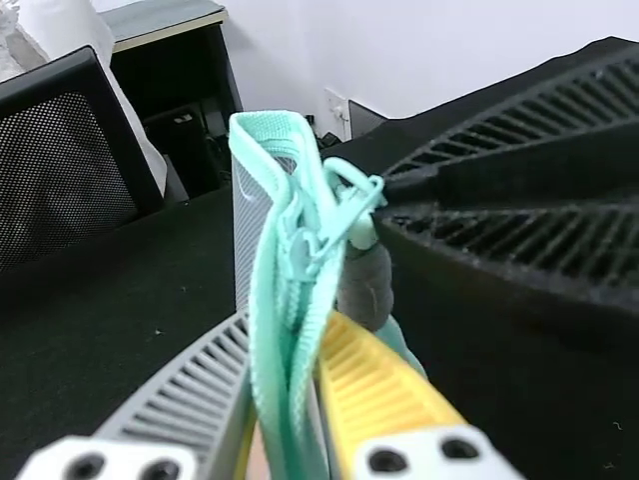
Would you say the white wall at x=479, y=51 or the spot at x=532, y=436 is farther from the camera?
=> The white wall at x=479, y=51.
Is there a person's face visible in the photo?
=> No, there isn't.
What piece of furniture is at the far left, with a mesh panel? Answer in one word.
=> Chair
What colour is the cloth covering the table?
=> The cloth is black.
